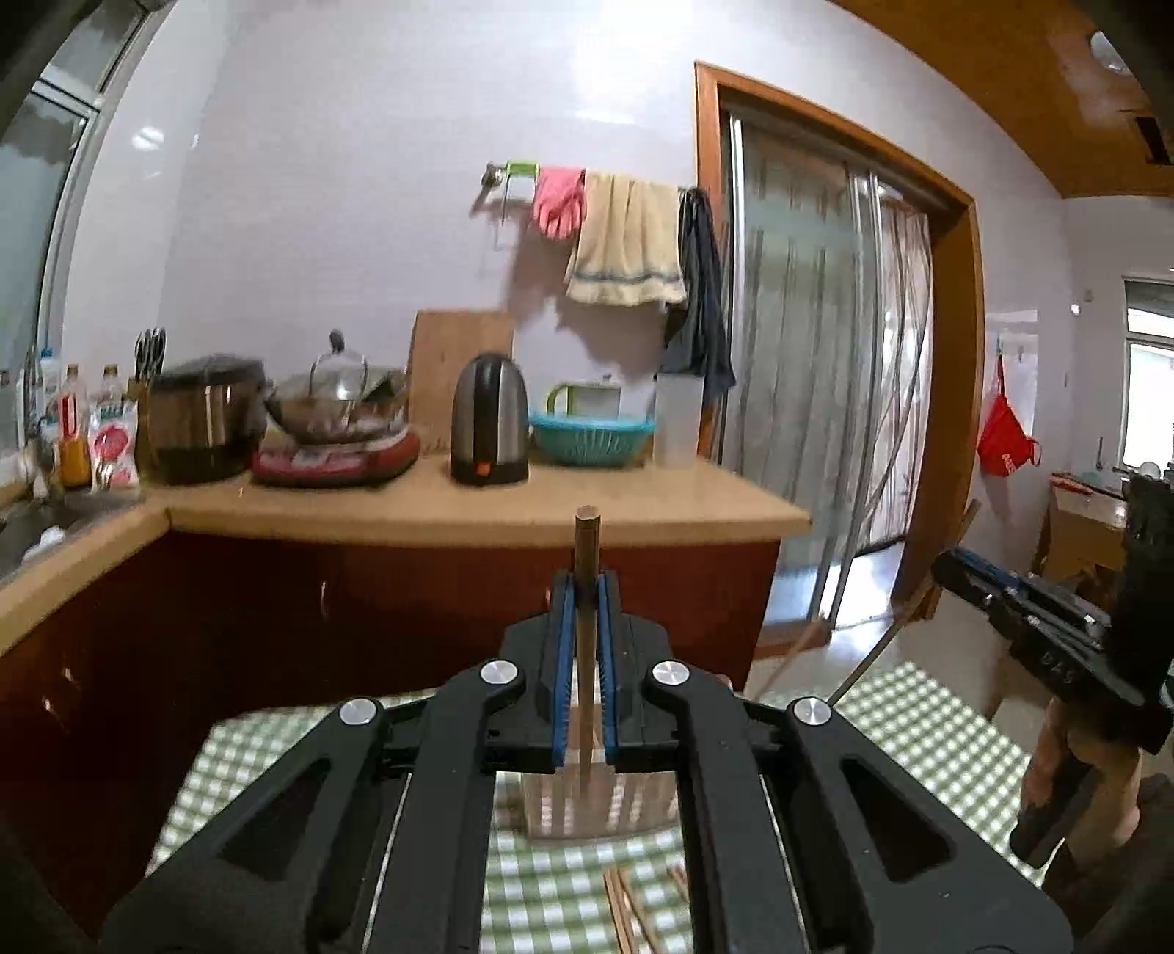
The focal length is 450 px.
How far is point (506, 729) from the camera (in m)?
0.068
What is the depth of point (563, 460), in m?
0.979
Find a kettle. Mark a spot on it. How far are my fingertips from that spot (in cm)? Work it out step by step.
Where the fingertips would meet: pixel (585, 591), depth ≈ 13.1 cm
Kettle: pixel (491, 409), depth ≈ 73.7 cm
Ahead = object depth - fingertip depth = 73.7 - 13.1 = 60.6 cm
Right of the fingertips ≈ -15.8 cm
Down from the fingertips ≈ -14.2 cm
Straight-line distance = √(ahead² + right² + down²) = √(60.6² + (-15.8)² + (-14.2)²) = 64.2 cm
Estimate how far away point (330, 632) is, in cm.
62.4
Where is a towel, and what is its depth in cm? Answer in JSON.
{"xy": [625, 260], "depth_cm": 102.4}
